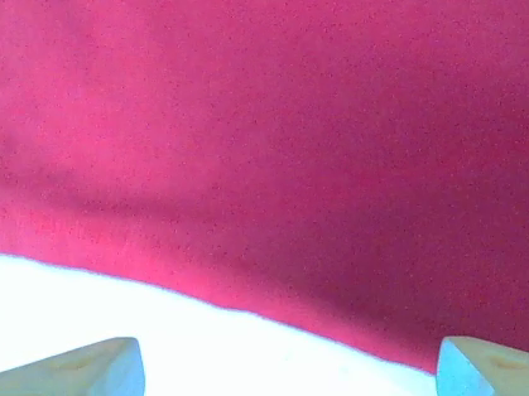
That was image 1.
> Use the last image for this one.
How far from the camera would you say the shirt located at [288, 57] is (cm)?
16.3 cm.
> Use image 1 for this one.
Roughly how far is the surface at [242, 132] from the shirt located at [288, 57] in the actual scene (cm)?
2.9 cm.
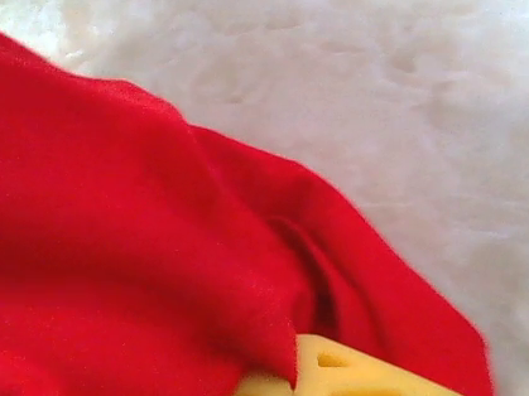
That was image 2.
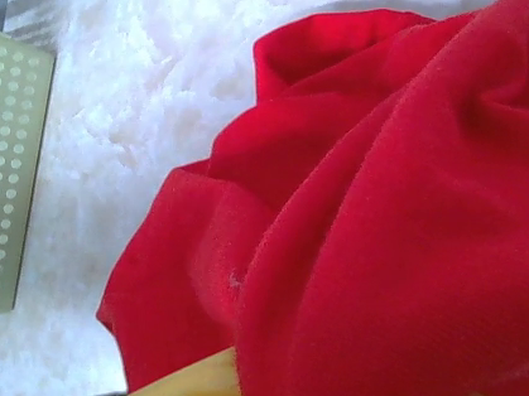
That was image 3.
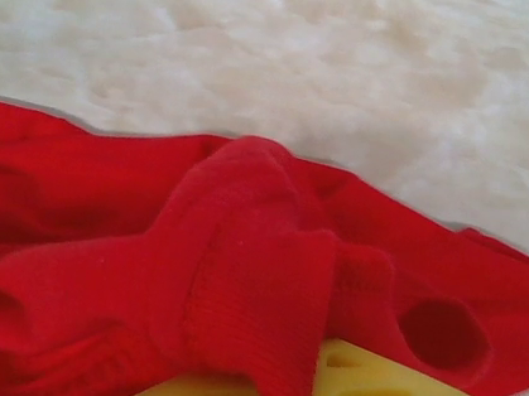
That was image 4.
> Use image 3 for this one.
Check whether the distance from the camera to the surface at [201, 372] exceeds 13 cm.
No.
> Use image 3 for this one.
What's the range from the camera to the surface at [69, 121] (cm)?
48.7 cm.
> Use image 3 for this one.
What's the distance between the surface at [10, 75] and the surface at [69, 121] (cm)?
7.4 cm.
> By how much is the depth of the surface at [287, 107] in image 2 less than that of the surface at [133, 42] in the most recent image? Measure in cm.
11.2 cm.
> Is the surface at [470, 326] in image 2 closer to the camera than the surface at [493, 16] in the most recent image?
Yes.
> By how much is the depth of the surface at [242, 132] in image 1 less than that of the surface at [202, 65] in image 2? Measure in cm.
10.3 cm.
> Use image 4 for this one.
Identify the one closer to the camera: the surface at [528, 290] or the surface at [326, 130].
The surface at [528, 290].
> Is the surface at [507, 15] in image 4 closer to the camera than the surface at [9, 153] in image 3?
Yes.
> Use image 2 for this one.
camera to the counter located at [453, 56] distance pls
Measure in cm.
20.4 cm.
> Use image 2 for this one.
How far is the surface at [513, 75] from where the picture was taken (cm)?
19.0 cm.
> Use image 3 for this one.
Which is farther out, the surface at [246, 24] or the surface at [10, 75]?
The surface at [10, 75].
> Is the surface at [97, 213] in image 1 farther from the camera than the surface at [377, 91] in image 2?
No.
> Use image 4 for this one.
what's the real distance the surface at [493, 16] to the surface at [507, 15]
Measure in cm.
1.3 cm.
